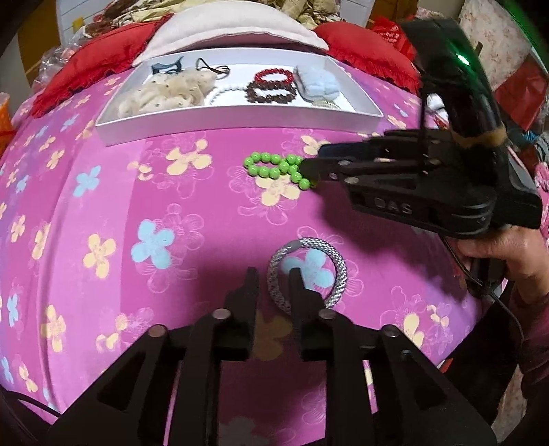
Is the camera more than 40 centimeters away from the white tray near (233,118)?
no
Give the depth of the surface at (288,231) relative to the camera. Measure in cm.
Approximately 15.8 centimeters.
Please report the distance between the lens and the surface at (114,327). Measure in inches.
Roughly 4.2 inches.
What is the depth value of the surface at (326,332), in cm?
Depth: 7.1 centimeters.
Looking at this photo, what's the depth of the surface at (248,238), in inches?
Depth: 6.0 inches.
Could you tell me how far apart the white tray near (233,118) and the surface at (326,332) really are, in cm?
roughly 19.9 centimeters
